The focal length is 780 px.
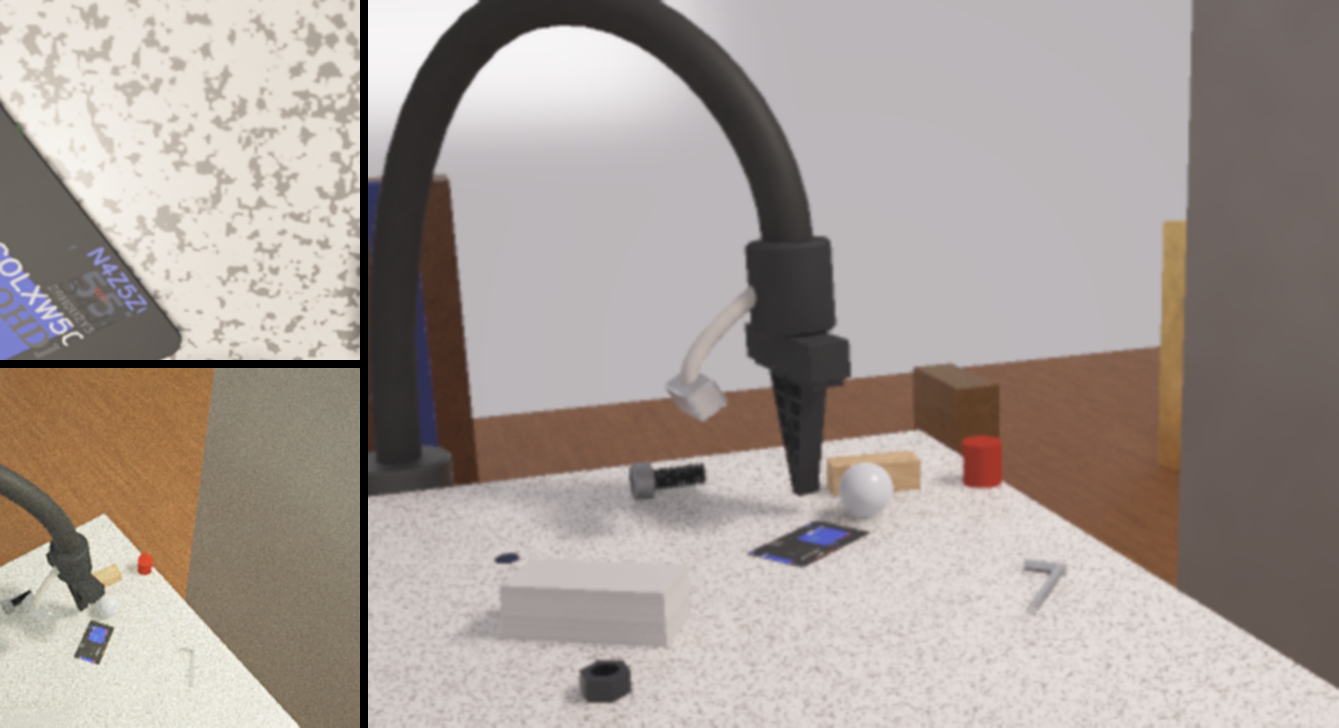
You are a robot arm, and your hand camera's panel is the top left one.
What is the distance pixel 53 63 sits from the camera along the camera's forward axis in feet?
0.35

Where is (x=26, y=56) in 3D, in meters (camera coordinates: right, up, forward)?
(-0.019, 0.016, 0.106)

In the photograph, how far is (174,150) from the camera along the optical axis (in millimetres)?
109

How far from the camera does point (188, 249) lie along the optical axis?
116 millimetres

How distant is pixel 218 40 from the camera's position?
10.0 centimetres

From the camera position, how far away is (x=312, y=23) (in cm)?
9.7

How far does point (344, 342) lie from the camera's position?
0.12 metres

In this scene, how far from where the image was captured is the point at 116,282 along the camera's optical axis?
119 mm

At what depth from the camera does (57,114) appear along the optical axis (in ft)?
0.36

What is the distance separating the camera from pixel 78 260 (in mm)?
119
